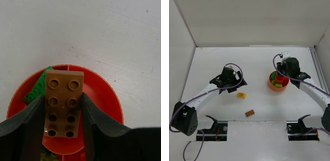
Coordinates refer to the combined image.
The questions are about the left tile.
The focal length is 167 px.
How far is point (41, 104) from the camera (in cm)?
12.2
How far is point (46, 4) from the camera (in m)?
0.325
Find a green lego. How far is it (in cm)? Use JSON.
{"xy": [35, 88], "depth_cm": 22.2}
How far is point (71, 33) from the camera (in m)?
0.319
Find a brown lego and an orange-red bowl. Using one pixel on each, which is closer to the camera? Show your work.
Brown lego: pixel (64, 102), depth: about 14.1 cm
Orange-red bowl: pixel (104, 96), depth: about 23.4 cm
Depths: 14.1 < 23.4
Closer: brown lego
